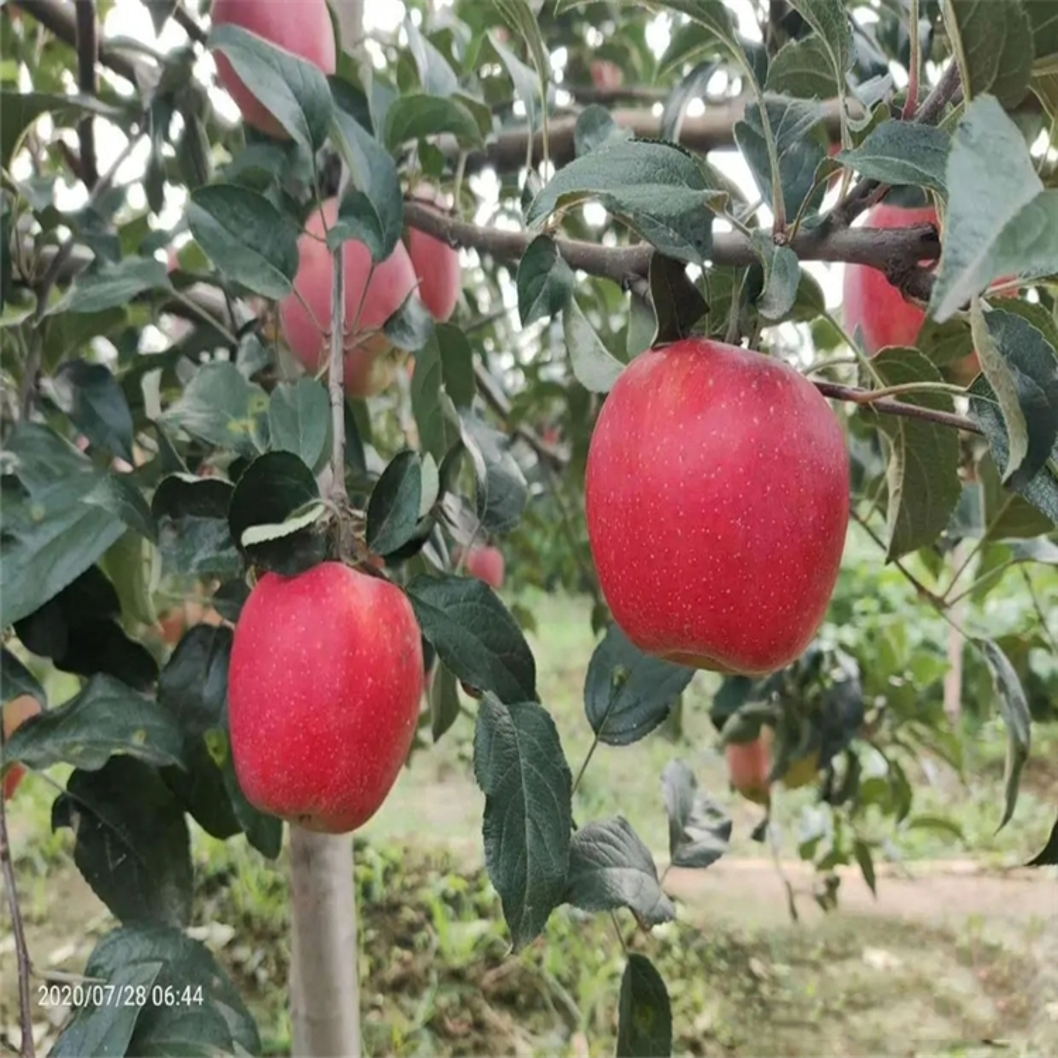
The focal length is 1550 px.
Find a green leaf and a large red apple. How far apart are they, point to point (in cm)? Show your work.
Green leaf: pixel (522, 810), depth ≈ 45.3 cm
Large red apple: pixel (715, 505), depth ≈ 43.1 cm
Difference in the image plane ≈ 10.4 cm
Depth difference = 45.3 − 43.1 = 2.2 cm
Straight-line distance = √(difference in the image plane² + depth difference²) = √(10.4² + 2.2²) = 10.6 cm
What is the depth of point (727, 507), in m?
0.430
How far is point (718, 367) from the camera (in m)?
0.439
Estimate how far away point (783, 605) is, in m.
0.439
